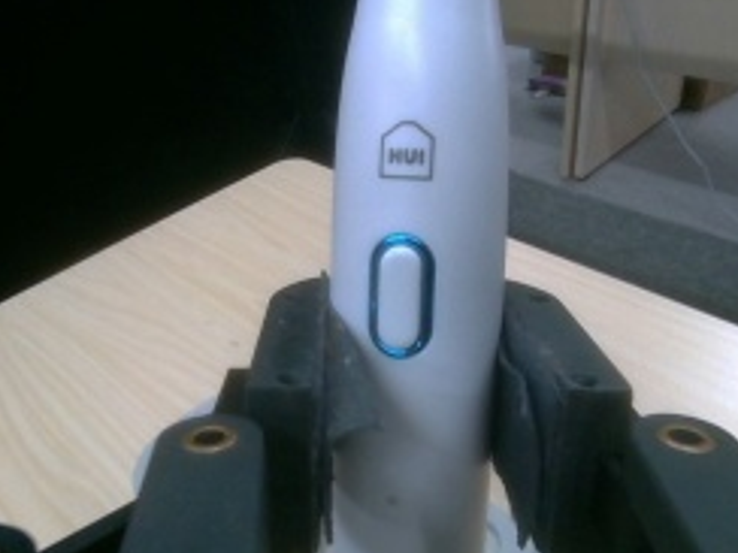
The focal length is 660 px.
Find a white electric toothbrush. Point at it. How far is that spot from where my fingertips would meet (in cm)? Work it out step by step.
Where the fingertips would meet: at (398, 325), depth: about 11.2 cm
White electric toothbrush: at (421, 152), depth: about 8.2 cm
Forward = object depth - fingertip depth = 8.2 - 11.2 = -3.0 cm
Right of the fingertips: about 0.1 cm
Down from the fingertips: about -2.3 cm
Total distance = sqrt(forward^2 + right^2 + down^2) = sqrt((-3.0)^2 + 0.1^2 + (-2.3)^2) = 3.8 cm
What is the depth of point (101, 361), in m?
0.44
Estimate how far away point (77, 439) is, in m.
0.38
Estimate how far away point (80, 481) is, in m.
0.36
